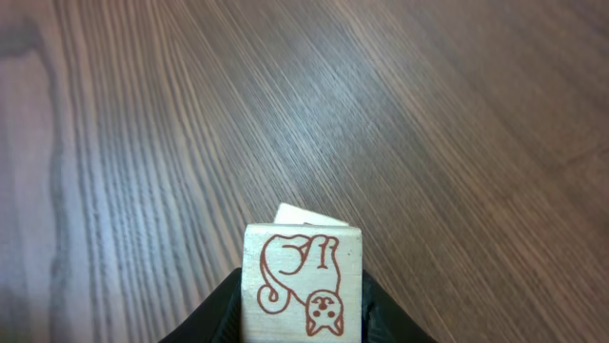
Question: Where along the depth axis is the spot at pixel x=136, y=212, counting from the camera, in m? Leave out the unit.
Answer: 0.205

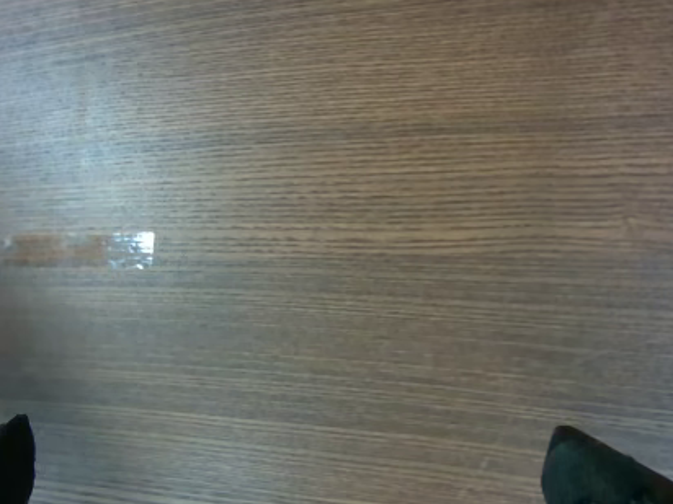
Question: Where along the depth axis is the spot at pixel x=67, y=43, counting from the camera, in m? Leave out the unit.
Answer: 0.258

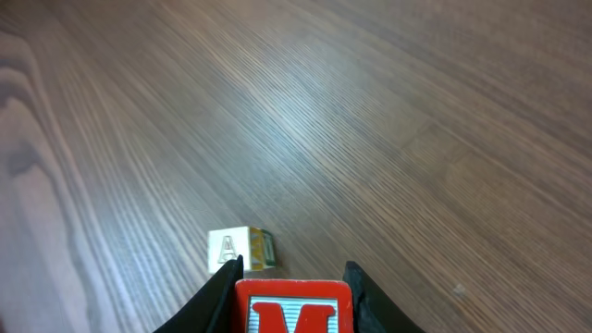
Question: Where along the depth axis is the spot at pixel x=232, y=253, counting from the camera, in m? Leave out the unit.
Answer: 0.203

